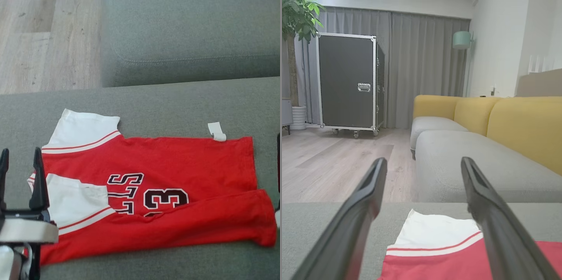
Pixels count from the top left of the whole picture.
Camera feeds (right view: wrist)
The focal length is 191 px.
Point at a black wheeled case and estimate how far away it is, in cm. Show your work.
Location: (348, 81)
Edge pixels: (348, 129), (350, 34)
Apparent size = √((350 - 348)² + (129 - 34)²) = 95 px
Physical size ≈ 117.4 cm
Distance from the camera = focal length · physical size / apparent size = 191 · 117.4 / 95 = 236.0 cm
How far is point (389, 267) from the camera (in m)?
0.254
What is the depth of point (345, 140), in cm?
251.6
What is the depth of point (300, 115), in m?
2.818
